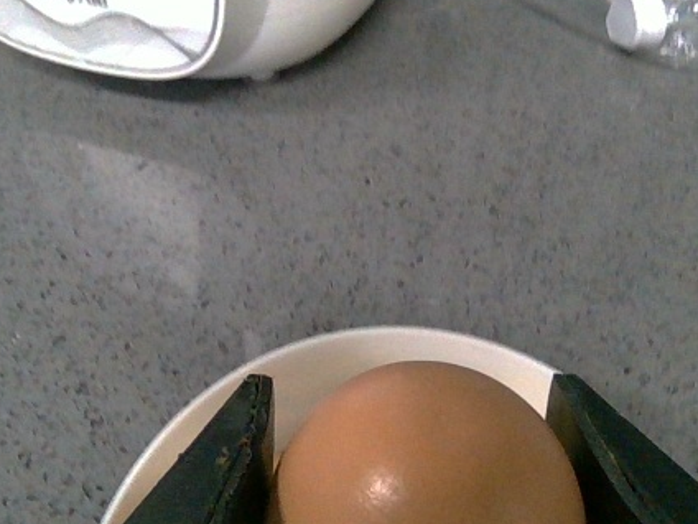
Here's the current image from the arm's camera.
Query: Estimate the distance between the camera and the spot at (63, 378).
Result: From the lens, the spot at (63, 378) is about 20.3 cm away.
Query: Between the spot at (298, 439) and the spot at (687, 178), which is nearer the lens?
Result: In the comparison between the spot at (687, 178) and the spot at (298, 439), the closer to the camera is the spot at (298, 439).
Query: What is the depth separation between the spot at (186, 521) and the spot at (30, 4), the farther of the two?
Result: How much farther the spot at (30, 4) is than the spot at (186, 521) from the camera: 20.3 cm.
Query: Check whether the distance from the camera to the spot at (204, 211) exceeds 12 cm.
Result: Yes
